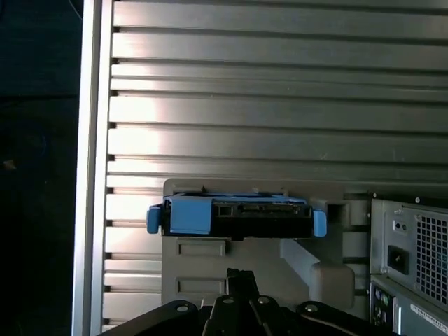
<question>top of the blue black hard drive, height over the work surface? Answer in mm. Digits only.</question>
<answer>166</answer>
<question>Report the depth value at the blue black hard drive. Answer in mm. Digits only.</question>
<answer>184</answer>
